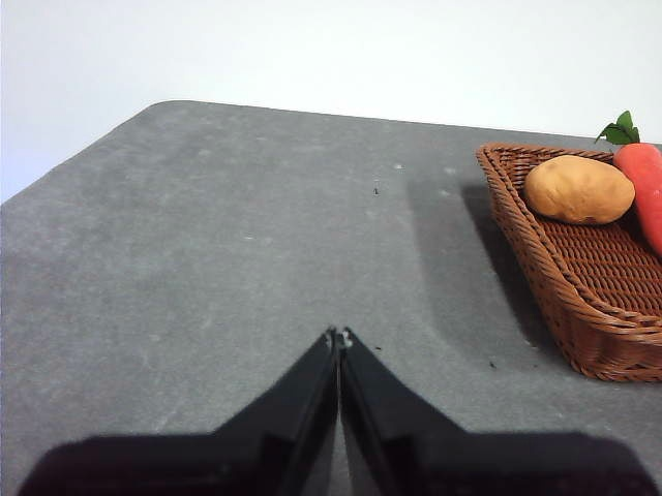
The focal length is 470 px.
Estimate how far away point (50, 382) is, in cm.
25.7
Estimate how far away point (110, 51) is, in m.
0.693
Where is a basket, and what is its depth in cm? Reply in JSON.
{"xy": [594, 276], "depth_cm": 37.4}
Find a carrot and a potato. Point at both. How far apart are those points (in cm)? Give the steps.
Carrot: pixel (637, 159), depth ≈ 43.9 cm
Potato: pixel (573, 190), depth ≈ 41.8 cm
Offset across the image ≈ 7.7 cm
Depth offset = 43.9 - 41.8 = 2.1 cm
Straight-line distance = √(offset across the image² + depth offset²) = √(7.7² + 2.1²) = 8.0 cm
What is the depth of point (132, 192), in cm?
45.3
